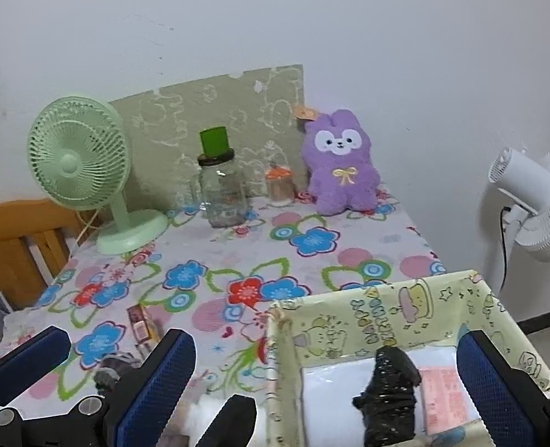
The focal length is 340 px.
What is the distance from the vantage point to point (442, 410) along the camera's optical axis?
232 mm

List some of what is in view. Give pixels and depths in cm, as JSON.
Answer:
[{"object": "yellow cartoon-print box", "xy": [506, 322], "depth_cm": 21.5}, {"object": "green desk fan", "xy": [87, 168], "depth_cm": 51.9}, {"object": "green lid", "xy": [214, 142], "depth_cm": 60.1}, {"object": "small snack box", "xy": [140, 322], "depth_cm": 36.3}, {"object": "small orange-lidded jar", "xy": [278, 185], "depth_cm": 68.6}, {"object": "purple plush bunny", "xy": [341, 171], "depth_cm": 61.7}]

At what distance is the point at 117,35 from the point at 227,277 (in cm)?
57.7

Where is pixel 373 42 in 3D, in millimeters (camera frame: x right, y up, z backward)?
(193, 383, -625)

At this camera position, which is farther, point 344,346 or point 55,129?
point 55,129

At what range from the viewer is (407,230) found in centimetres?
54.7

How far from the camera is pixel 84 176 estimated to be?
0.526 metres

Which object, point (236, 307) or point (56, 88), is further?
point (56, 88)

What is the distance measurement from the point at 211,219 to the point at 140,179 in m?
0.247

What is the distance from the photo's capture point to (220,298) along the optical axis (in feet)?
1.520

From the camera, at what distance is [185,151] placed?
73.9 centimetres

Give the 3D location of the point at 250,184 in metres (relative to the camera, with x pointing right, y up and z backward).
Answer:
(-0.056, 0.088, -0.772)

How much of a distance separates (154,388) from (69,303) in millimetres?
543

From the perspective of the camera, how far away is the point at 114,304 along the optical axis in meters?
0.491

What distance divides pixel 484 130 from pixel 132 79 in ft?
2.689

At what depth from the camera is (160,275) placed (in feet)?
1.776

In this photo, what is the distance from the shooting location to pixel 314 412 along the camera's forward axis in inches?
10.78

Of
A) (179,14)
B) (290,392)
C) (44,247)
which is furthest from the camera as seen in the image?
(44,247)
